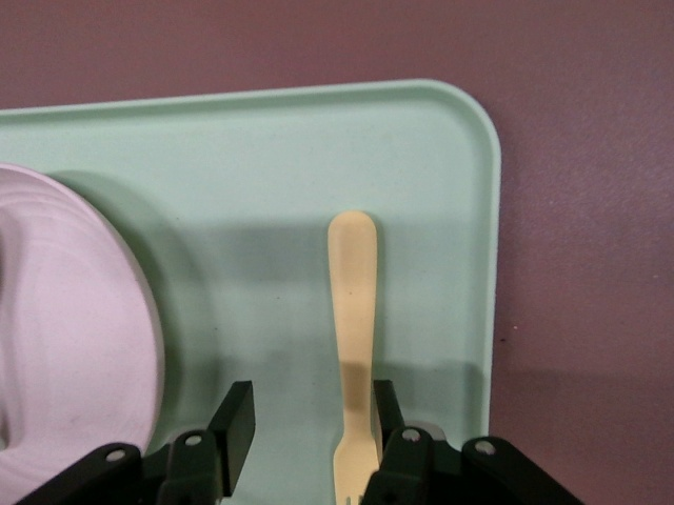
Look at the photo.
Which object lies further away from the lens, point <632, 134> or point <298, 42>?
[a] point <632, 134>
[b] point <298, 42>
[b]
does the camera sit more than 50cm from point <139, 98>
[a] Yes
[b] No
[b]
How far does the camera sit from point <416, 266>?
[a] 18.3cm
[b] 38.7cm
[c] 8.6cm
[a]
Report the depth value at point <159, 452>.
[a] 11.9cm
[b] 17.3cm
[a]
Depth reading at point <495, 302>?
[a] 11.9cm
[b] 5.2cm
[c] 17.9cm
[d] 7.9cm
[c]
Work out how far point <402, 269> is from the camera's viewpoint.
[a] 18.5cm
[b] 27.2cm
[a]
